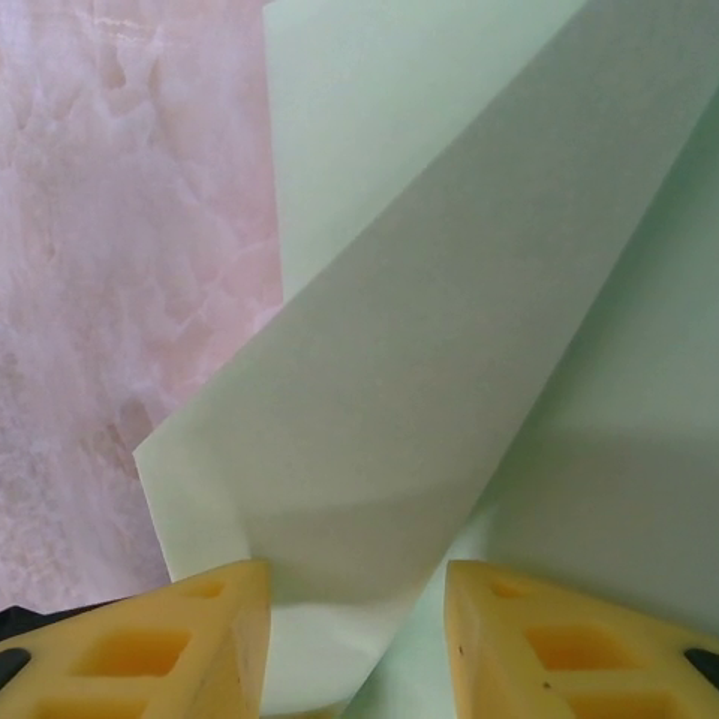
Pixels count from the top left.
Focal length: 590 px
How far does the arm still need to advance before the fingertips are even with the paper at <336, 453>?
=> 0.4in from the fingertips.
